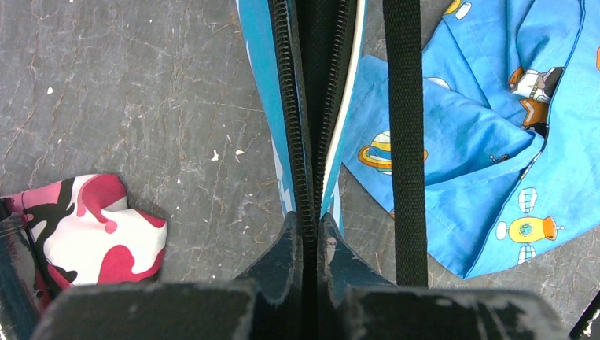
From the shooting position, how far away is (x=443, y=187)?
0.920 ft

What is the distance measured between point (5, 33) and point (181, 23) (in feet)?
0.683

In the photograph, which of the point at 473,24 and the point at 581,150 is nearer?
the point at 581,150

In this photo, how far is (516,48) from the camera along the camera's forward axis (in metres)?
0.261

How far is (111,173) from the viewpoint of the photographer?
0.362m

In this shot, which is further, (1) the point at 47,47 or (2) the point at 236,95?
(1) the point at 47,47

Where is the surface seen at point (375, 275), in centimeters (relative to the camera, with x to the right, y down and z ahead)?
(1.8, 2.5, 8.0)

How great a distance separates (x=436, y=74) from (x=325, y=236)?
0.235 m

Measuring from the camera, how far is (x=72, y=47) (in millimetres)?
372

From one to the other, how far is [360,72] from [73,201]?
30.7cm

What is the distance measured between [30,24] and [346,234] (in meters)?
0.406

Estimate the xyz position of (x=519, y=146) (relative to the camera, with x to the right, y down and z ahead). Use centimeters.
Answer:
(16.6, -1.7, 24.7)

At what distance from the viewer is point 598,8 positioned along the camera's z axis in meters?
0.250

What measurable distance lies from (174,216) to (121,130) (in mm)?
107

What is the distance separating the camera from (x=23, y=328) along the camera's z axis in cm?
29.4

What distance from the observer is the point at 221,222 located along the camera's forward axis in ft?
1.103

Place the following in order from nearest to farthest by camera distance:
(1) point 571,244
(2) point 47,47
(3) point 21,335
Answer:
1. (1) point 571,244
2. (3) point 21,335
3. (2) point 47,47

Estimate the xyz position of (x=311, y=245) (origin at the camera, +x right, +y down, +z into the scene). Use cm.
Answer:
(0.4, 2.3, 10.4)

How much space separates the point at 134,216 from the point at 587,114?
392 mm

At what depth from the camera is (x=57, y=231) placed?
337 mm

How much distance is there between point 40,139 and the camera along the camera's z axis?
0.380 meters

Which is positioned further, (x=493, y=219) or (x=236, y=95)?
(x=236, y=95)

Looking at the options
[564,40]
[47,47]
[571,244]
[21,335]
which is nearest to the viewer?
[564,40]
